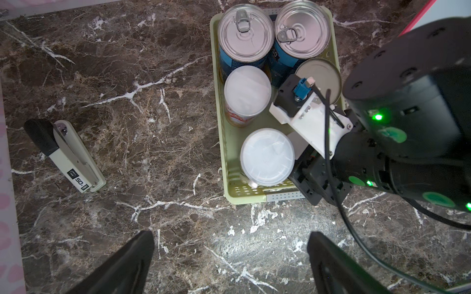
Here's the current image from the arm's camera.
From this photo, how wide is the white-lidded can at (267, 151)? Use cm.
6.6 cm.
closer one? the basket at (277, 193) / the white-lidded can at (267, 151)
The white-lidded can.
distance from the white-lidded can at (267, 151) to the basket at (277, 193)? Use cm.
8.9 cm.
